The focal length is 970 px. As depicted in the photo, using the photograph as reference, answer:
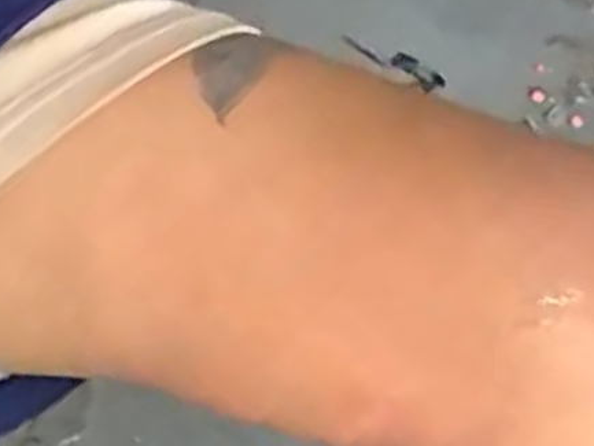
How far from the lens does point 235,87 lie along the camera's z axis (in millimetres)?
332

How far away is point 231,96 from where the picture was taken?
0.33 m

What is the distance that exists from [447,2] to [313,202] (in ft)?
1.92

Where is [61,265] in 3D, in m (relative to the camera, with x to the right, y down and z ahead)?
(-0.080, 0.014, 0.320)

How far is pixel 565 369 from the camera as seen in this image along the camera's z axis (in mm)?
305

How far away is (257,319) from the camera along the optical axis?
314 mm

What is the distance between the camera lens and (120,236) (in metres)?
0.32

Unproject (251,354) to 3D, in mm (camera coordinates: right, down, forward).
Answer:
(-16, 44, 319)

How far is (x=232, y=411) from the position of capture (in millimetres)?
331

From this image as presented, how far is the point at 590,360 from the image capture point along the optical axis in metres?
0.30

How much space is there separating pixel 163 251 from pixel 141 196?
0.02m

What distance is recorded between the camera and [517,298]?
30.0cm

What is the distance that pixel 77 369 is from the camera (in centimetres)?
34.4

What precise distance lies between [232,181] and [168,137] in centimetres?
2.7

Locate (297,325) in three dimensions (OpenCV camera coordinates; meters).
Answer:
(-0.001, 0.034, 0.312)

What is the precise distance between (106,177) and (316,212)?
0.07m
